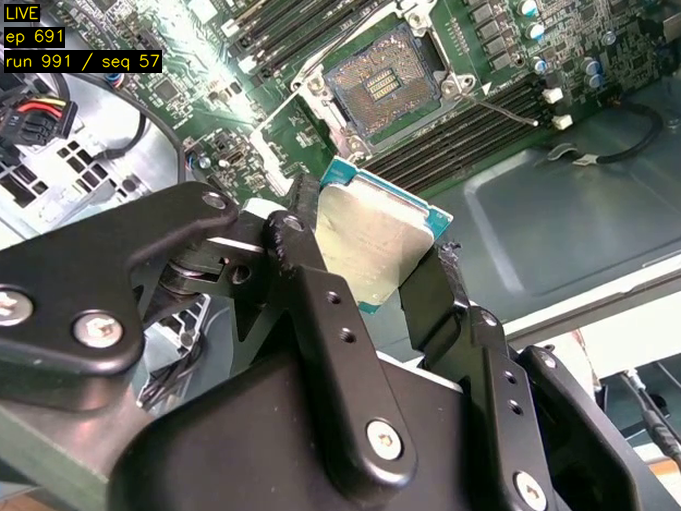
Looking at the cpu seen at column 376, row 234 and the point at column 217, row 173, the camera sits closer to the cpu seen at column 376, row 234.
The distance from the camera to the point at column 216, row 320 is 380 mm.
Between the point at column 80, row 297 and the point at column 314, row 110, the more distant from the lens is the point at column 314, row 110.
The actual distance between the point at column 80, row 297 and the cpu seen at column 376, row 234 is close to 95 mm.
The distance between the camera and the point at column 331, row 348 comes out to 74 mm.
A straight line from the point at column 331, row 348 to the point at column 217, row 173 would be 268 mm long.
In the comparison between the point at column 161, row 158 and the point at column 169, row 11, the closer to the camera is the point at column 169, row 11.
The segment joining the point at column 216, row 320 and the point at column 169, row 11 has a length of 239 mm.
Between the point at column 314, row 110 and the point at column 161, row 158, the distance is 129 mm.
